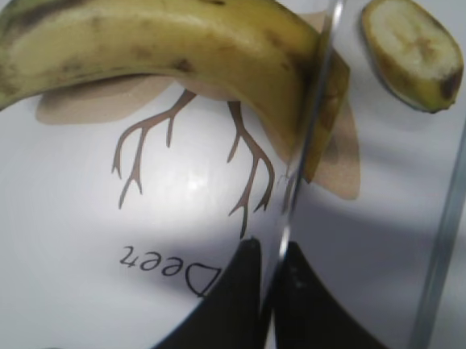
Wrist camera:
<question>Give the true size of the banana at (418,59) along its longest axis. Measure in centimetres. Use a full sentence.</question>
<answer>The physical length of the banana at (418,59) comes to roughly 4.9 cm.</answer>
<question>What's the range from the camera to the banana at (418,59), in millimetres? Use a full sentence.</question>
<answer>The banana at (418,59) sits 149 mm from the camera.</answer>
